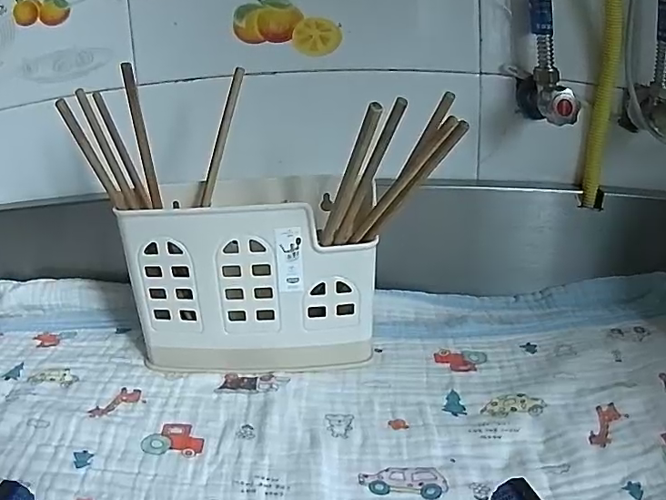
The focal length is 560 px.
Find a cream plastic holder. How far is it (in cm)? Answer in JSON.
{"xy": [237, 286], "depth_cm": 42.3}
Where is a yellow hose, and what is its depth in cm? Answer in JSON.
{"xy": [596, 150], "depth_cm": 46.7}
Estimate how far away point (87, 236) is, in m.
0.567
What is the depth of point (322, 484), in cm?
34.2
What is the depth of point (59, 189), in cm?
56.9
